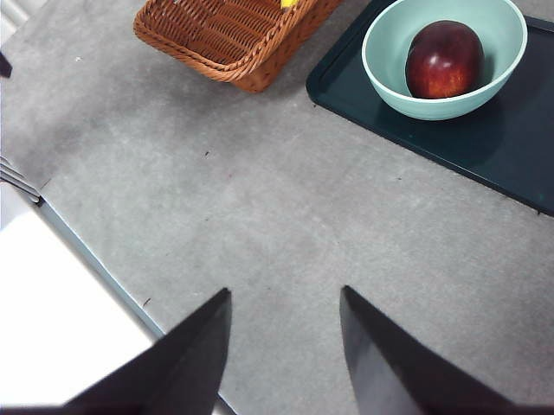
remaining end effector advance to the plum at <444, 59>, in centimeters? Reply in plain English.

Looking down the gripper's axis, the fingertips are behind the plum at <444, 59> by 21.5 centimeters.

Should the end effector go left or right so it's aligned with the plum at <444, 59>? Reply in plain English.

To bring the tool in line with the plum at <444, 59>, nudge it right.

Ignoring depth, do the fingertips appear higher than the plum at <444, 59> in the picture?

No.

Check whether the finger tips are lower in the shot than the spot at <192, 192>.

Yes.

